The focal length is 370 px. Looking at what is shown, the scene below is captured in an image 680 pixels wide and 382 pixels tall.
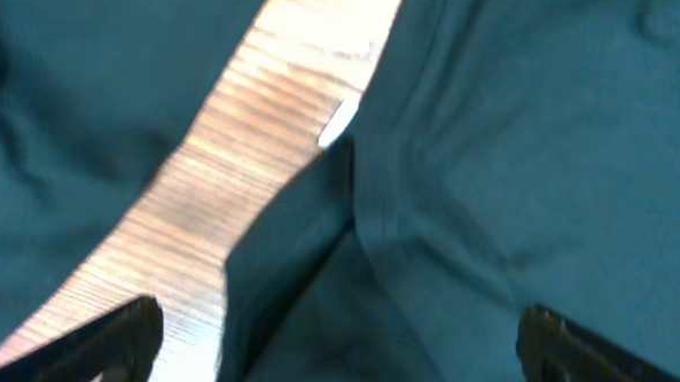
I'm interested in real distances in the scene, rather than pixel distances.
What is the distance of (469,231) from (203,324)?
141mm

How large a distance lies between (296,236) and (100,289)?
0.103 metres

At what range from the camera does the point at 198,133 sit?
0.182 metres

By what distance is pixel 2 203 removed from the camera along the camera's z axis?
16.9cm

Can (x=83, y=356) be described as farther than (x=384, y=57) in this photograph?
No

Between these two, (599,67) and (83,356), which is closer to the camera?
(83,356)

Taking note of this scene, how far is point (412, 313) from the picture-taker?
0.611ft

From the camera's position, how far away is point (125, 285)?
187mm

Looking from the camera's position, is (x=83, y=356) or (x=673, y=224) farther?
(x=673, y=224)

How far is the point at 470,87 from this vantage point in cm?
18.0

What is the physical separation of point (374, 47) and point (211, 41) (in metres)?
0.077

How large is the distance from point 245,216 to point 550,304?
0.525 feet

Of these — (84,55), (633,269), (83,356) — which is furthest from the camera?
(633,269)

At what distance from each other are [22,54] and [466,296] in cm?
23.2

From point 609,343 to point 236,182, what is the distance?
15.6cm

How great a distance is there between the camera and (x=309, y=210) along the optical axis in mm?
183

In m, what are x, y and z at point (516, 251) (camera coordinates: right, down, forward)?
(0.088, 0.030, 0.185)

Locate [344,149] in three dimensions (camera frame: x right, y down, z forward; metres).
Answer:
(0.002, -0.020, 0.182)

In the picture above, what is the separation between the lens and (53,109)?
0.165 meters

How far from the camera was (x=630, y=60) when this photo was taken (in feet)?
0.591

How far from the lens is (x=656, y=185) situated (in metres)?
0.183

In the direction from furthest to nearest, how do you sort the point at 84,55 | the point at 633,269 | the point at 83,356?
the point at 633,269
the point at 84,55
the point at 83,356

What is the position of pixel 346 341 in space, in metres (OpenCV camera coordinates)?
(0.004, 0.075, 0.187)
